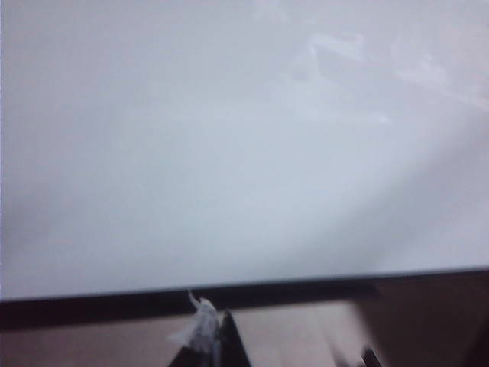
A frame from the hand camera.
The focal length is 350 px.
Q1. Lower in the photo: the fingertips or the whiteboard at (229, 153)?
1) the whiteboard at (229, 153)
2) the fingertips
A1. 2) the fingertips

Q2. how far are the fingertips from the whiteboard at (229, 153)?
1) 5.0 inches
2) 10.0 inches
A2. 2) 10.0 inches

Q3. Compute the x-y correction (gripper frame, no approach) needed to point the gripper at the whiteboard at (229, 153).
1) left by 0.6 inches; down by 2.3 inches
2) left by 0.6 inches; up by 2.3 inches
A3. 1) left by 0.6 inches; down by 2.3 inches

